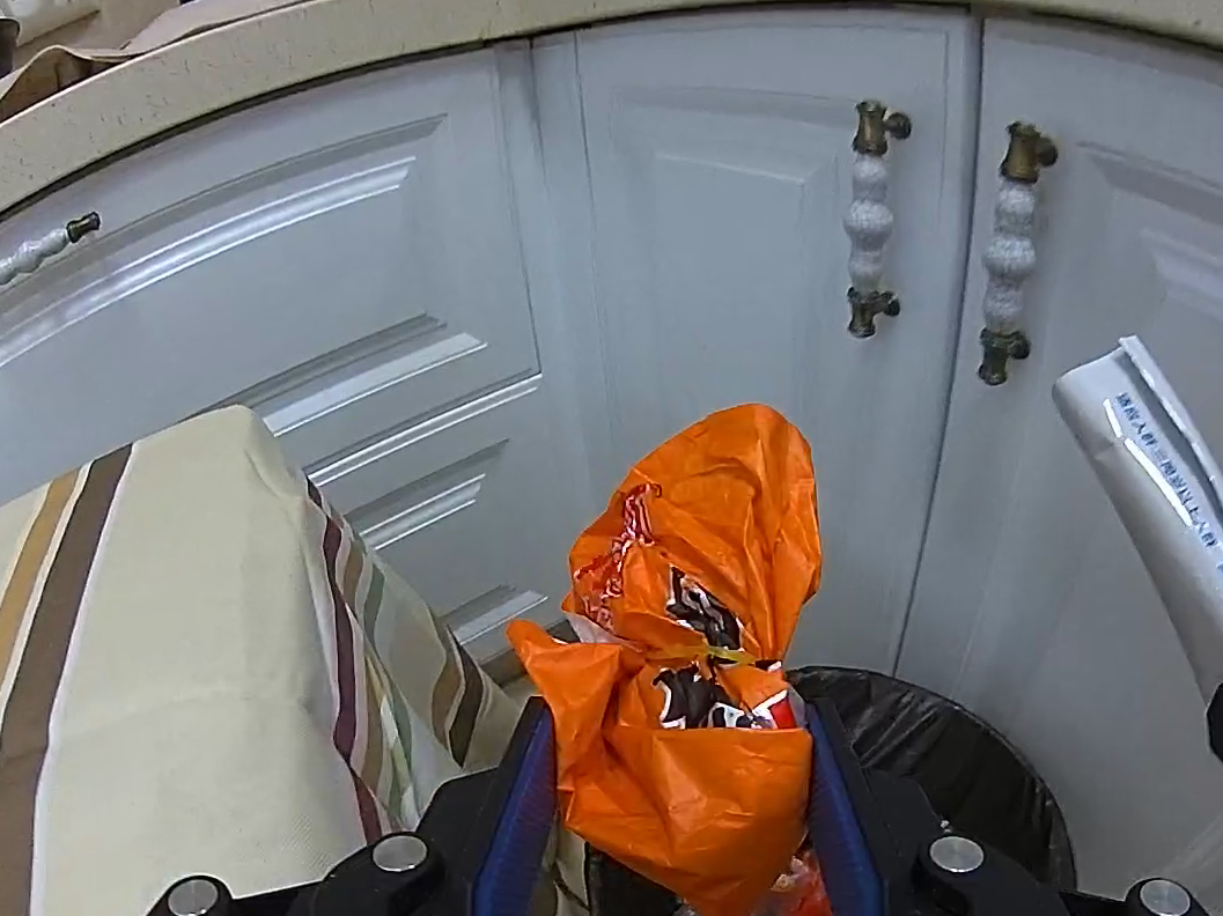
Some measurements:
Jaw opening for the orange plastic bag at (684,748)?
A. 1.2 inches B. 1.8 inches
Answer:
B
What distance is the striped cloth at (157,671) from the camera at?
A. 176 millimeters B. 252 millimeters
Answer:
A
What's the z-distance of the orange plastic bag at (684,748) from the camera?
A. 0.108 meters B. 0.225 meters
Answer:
A
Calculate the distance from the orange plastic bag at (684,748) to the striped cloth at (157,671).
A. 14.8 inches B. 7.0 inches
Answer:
B
